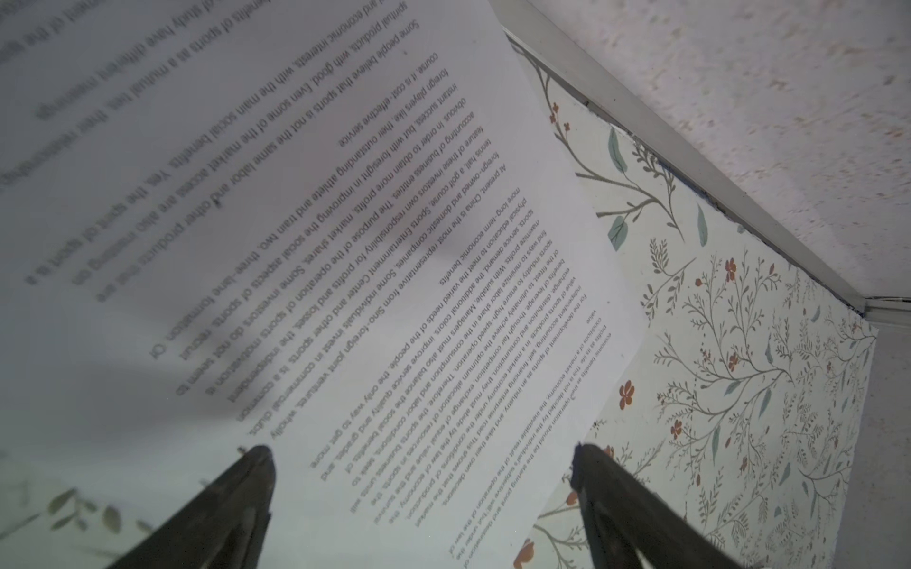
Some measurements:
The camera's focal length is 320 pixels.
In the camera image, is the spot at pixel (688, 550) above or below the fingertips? below
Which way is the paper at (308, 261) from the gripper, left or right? left
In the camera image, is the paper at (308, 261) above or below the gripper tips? above
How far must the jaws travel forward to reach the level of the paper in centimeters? 4.5 cm
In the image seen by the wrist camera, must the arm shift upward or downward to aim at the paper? up
